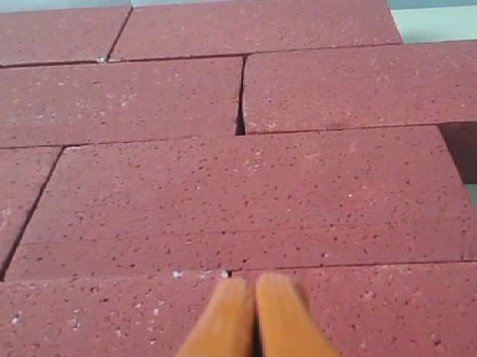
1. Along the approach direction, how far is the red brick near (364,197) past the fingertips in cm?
20.1 centimetres.
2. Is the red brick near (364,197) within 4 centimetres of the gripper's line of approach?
Nope.
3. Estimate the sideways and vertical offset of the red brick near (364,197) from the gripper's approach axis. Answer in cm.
5.9 centimetres right, 6.3 centimetres down.
